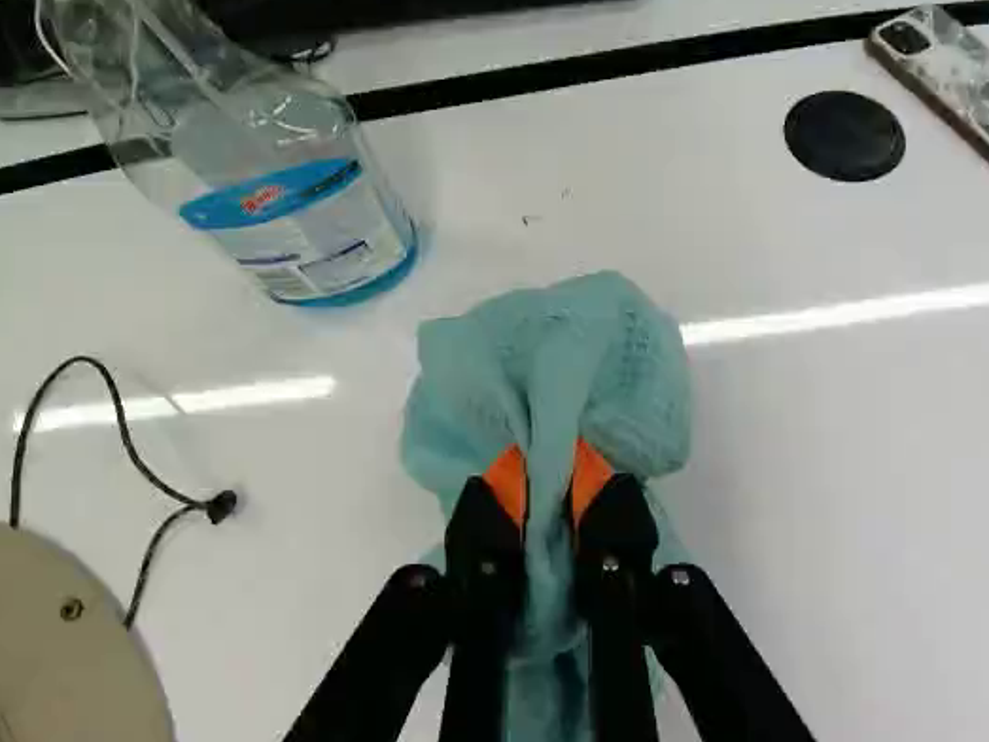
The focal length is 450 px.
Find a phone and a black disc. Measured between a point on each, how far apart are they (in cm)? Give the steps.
Phone: pixel (929, 50), depth ≈ 35.9 cm
Black disc: pixel (844, 135), depth ≈ 34.7 cm
Gap in the image plane ≈ 11.5 cm
Depth gap = 35.9 - 34.7 = 1.2 cm
Total distance = √(gap in the image plane² + depth gap²) = √(11.5² + 1.2²) = 11.6 cm
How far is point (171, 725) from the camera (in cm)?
25.2
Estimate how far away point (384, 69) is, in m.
0.39
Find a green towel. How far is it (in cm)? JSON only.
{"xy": [537, 368], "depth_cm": 14.6}
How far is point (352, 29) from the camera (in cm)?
41.1
